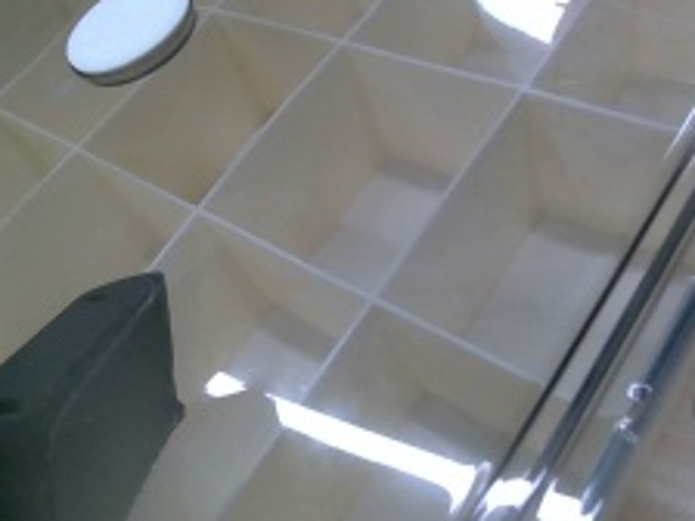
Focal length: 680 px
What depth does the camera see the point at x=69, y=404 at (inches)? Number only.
2.7

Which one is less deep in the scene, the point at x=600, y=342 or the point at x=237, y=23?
point at x=600, y=342

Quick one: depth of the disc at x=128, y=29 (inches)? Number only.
6.6

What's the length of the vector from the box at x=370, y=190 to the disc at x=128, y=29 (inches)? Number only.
3.4

